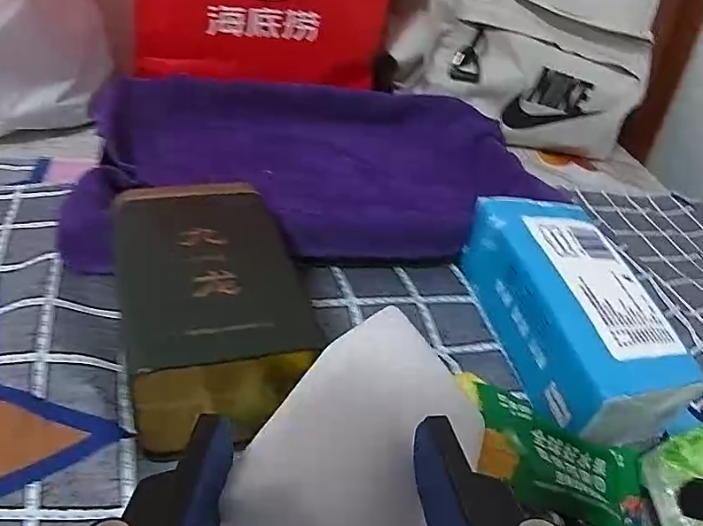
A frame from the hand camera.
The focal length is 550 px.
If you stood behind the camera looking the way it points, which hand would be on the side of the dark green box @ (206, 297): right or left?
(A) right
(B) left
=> B
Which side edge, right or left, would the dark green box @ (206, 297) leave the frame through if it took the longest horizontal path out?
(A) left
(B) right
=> B
